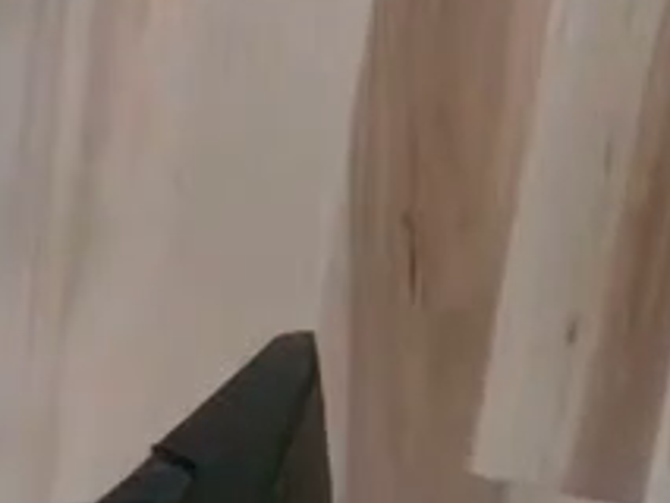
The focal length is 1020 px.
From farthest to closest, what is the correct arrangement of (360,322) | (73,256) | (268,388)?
(73,256) > (360,322) > (268,388)

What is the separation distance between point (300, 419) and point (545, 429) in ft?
0.568

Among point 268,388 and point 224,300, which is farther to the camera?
point 224,300

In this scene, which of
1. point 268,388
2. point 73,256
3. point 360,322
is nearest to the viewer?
point 268,388

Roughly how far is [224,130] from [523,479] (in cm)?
11.3

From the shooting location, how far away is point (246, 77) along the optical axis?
0.854 ft

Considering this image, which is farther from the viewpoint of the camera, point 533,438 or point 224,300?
point 224,300

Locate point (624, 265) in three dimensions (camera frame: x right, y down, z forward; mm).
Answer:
(69, 4, 236)

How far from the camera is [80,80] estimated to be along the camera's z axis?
27.4 cm

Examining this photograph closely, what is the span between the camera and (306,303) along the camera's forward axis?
26.0cm

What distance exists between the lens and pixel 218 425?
0.268 ft

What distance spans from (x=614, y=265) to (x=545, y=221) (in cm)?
2.0

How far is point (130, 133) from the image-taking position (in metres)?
0.271

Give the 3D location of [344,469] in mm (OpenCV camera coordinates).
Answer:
(3, 54, 261)

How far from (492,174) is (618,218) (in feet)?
0.105

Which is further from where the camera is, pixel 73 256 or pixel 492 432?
pixel 73 256

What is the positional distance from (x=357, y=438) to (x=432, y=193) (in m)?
0.064

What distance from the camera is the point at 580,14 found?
0.234 meters

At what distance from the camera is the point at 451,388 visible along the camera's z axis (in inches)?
9.88

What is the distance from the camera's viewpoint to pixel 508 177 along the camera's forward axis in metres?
0.243

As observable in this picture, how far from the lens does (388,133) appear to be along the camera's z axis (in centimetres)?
25.1

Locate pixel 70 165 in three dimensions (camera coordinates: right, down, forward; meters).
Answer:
(-0.064, -0.022, 0.276)

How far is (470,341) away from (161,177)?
0.087m
